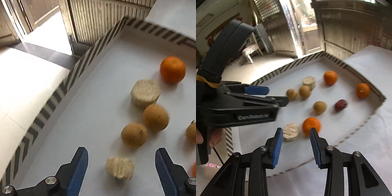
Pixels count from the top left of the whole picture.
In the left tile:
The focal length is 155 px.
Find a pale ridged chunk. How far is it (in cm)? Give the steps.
Position in the image: (119, 167)
Edge pixels: (105, 165), (133, 170)
Apparent size = sqrt((133 - 105)^2 + (170 - 165)^2) = 28 px
Actual size ≈ 2.5 cm
Depth = focal length * actual size / apparent size = 155 * 2.5 / 28 = 13.8 cm
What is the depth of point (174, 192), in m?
0.073
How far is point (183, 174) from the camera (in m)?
0.084
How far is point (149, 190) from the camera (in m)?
0.142
